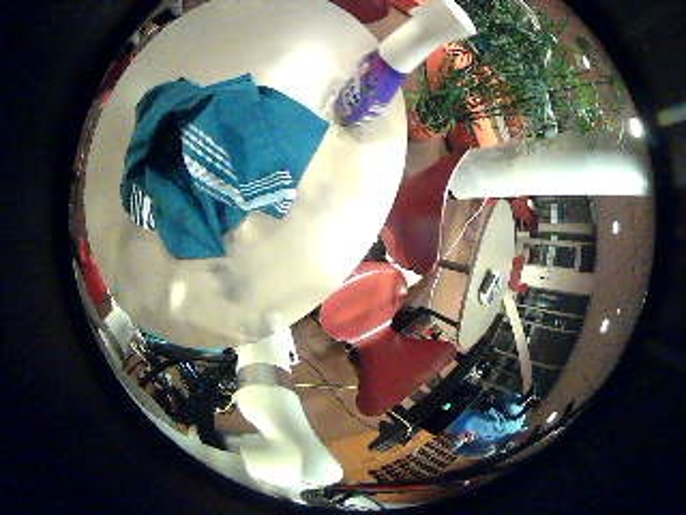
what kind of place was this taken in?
it's an indoor space with tables, red chairs and some potted plants.
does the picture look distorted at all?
yes, it has a strong fisheye look with a circular view and black corners.
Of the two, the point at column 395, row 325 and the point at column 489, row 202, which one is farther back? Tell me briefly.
The point at column 489, row 202 is farther.
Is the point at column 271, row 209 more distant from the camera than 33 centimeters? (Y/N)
N
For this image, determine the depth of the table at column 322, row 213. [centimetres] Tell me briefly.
Estimated at 26.2 centimeters.
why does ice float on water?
ice is less dense than liquid water, so it floats.
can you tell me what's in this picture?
it's a fisheye view of a pale round table with a crumpled teal striped cloth and a purple container on it, with white gripper parts at the edges and red chairs, greenery and another table around it.
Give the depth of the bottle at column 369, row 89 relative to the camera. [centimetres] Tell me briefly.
Its depth is about 18.1 centimeters.
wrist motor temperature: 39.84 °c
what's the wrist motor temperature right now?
the wrist motor is at 39.84 °c.
